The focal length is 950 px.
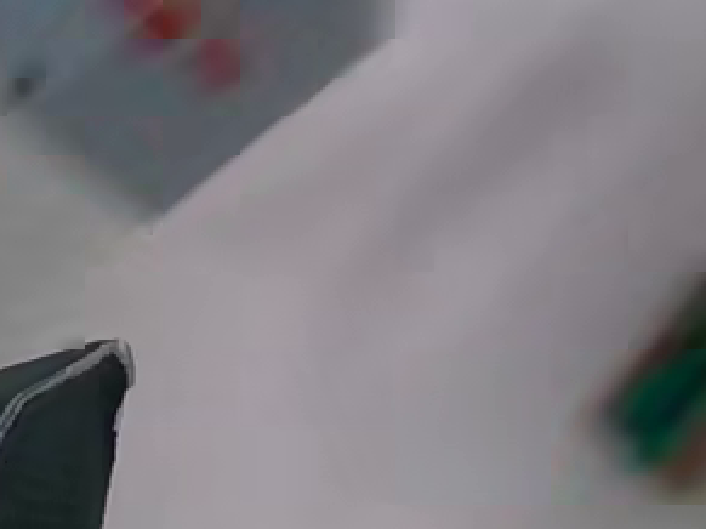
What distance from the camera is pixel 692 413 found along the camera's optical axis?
0.178m

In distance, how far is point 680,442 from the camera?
0.177 metres

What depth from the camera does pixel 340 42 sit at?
223mm

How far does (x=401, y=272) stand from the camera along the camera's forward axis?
21.1cm

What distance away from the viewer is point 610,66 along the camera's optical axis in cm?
21.3

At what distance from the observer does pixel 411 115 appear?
224mm

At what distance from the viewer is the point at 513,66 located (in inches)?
8.64

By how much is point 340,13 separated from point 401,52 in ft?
0.068

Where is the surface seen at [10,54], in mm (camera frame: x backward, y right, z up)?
(-175, -61, 38)

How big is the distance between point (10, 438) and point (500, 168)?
6.21 inches

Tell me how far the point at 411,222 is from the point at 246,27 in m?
0.055

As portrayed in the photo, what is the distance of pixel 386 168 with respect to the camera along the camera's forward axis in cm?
22.2

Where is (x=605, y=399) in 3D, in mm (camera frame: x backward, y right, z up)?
(-185, 50, -27)

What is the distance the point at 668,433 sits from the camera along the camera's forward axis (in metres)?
0.178

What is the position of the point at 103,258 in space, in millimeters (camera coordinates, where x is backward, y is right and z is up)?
(-233, -60, 1)
